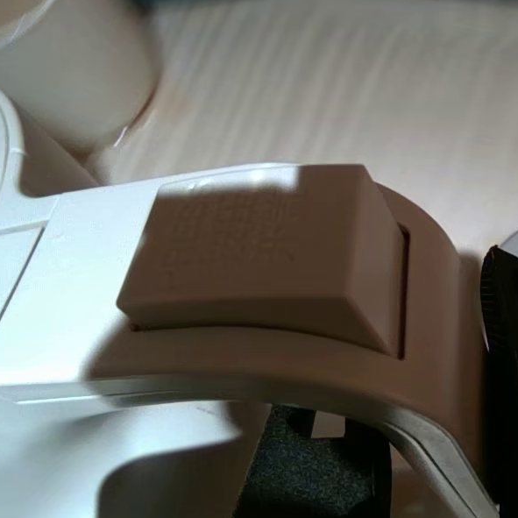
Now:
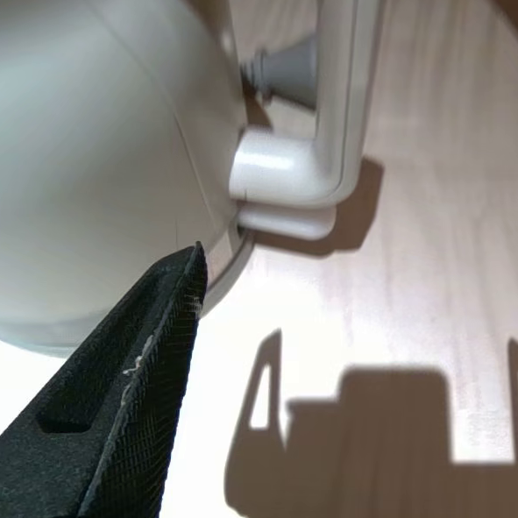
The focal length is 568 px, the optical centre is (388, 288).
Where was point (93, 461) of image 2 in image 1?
on the gripper
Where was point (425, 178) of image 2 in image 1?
out of view
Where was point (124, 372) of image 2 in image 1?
on the gripper
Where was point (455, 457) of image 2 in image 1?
out of view
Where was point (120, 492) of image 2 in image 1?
on the gripper
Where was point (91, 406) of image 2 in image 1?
on the gripper
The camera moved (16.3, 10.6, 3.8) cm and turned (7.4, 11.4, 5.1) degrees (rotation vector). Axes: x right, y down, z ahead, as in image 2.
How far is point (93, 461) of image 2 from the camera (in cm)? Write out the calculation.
Same point in image 1: it moves with the camera, so can't triangulate
Depth: about 7.1 cm
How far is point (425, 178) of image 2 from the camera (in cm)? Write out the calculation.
Same point in image 1: out of view, so can't triangulate
Depth: about 26.5 cm
